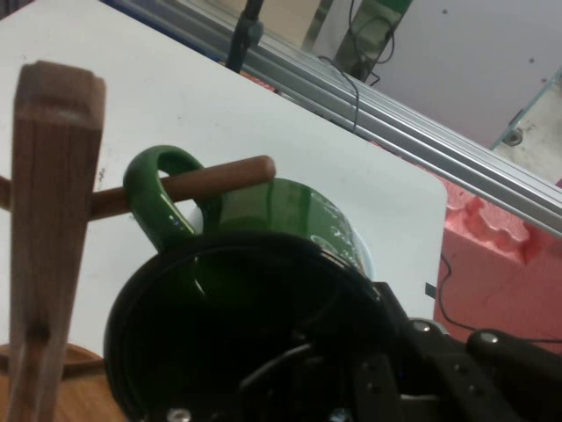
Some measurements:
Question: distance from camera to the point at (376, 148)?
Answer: 0.759 metres

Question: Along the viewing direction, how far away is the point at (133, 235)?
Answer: 0.517 metres

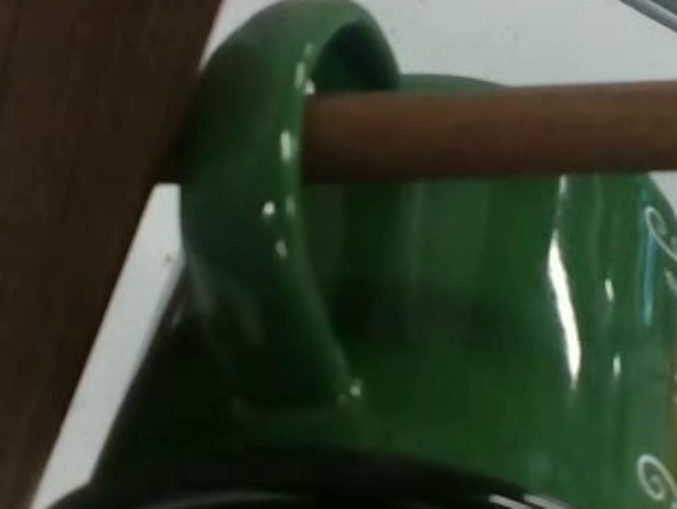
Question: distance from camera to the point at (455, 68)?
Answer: 0.630 metres

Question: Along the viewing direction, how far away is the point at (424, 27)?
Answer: 0.643 metres

